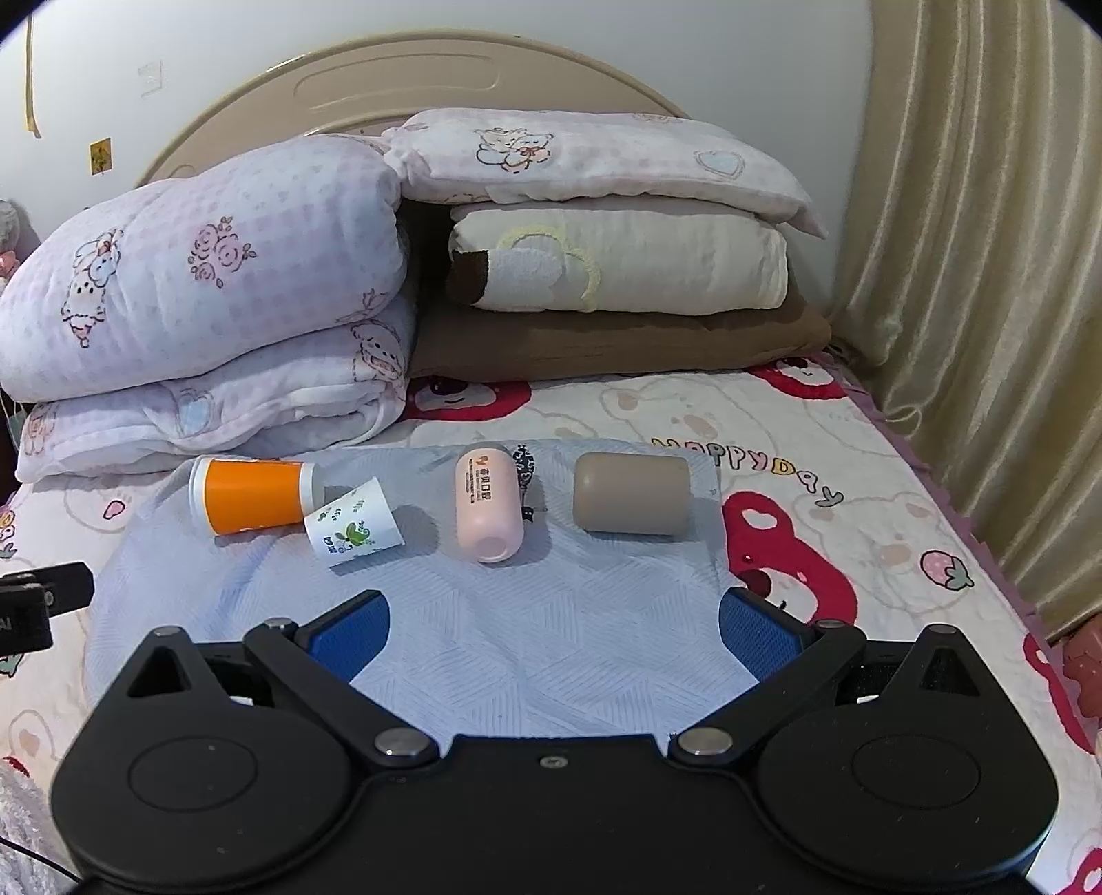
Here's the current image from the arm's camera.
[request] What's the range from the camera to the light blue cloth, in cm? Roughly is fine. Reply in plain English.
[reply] 41 cm, roughly.
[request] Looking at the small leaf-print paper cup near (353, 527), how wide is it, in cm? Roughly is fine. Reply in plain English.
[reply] Close to 6 cm.
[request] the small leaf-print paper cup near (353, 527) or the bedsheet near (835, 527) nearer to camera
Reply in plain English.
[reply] Should be the small leaf-print paper cup.
